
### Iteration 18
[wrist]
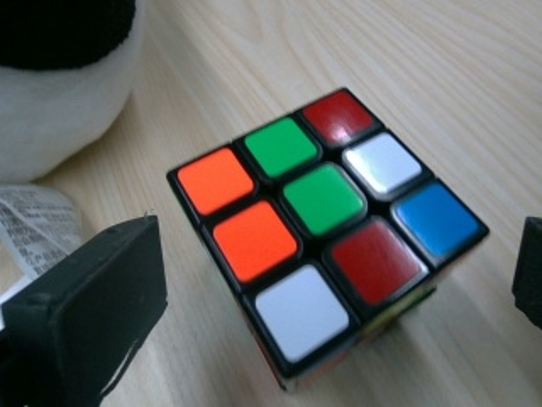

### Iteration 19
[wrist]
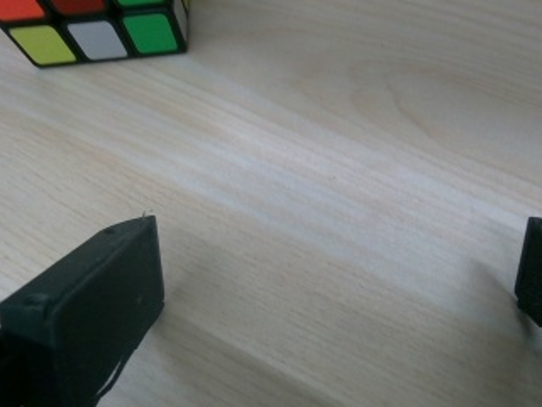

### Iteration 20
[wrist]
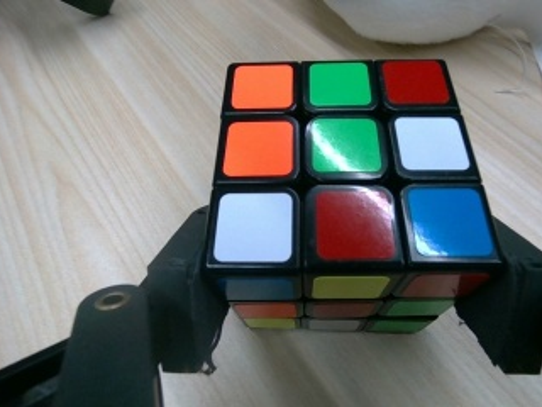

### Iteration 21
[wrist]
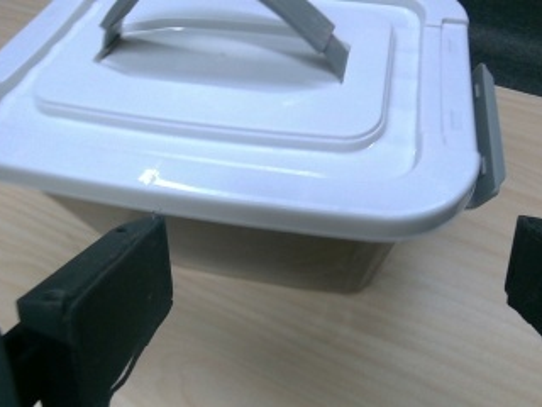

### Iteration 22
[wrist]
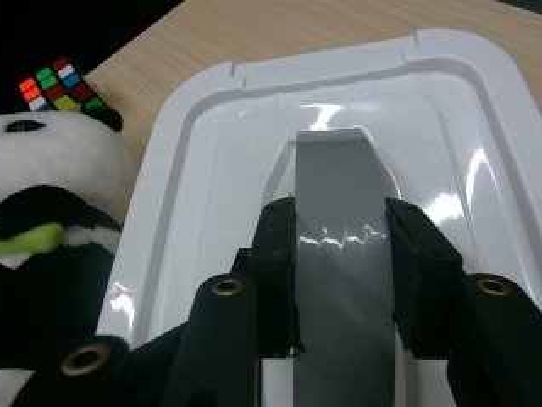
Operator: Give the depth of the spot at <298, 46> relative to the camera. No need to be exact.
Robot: 39 centimeters
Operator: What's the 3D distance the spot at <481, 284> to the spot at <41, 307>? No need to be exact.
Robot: 21 centimeters
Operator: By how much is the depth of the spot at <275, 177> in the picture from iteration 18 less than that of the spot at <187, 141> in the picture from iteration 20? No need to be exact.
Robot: 6 centimeters
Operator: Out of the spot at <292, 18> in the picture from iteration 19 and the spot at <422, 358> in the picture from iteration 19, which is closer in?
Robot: the spot at <422, 358> in the picture from iteration 19
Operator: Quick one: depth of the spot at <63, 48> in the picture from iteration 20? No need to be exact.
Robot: 20 centimeters
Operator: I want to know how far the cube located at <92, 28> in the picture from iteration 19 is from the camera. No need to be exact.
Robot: 13 centimeters
